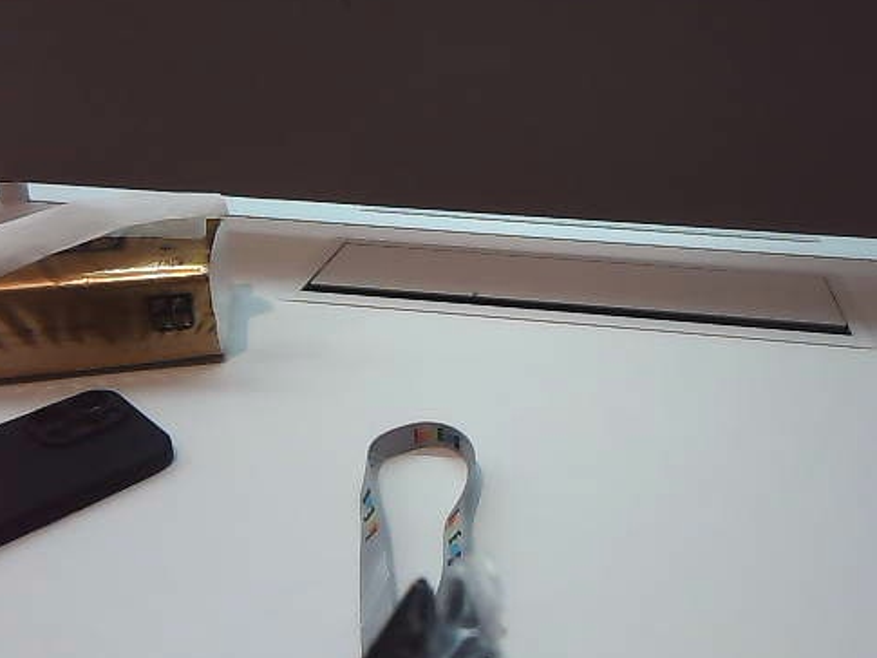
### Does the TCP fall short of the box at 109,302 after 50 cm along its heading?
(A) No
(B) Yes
(A)

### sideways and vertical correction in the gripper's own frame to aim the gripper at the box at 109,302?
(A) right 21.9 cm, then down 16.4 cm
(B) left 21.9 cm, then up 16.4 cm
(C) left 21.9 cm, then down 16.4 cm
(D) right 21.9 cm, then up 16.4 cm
(C)

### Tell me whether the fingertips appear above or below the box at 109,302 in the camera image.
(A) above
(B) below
(B)

